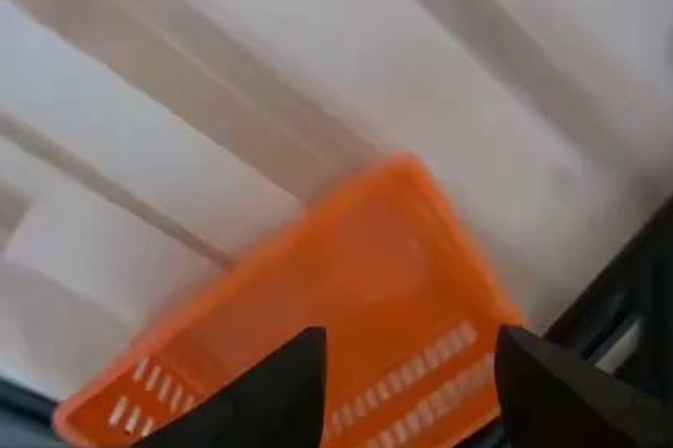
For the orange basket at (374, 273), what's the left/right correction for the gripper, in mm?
5 mm left
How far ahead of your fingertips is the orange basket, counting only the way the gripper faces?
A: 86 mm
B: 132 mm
B
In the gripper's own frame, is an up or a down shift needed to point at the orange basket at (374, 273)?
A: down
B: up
A
